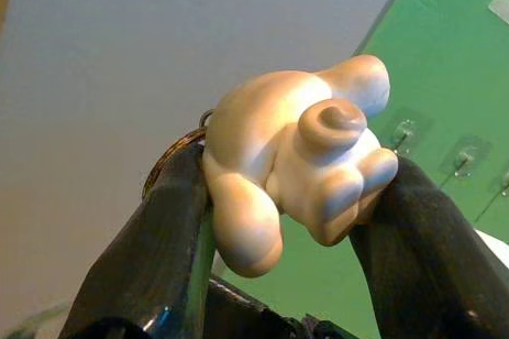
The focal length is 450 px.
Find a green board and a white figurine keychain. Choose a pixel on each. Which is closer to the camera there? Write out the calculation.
Green board: at (487, 91), depth ≈ 44.8 cm
White figurine keychain: at (292, 151), depth ≈ 8.2 cm
Comparison: 8.2 < 44.8
Closer: white figurine keychain
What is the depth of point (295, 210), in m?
0.083
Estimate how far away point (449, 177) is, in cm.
49.6
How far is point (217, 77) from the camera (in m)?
0.411
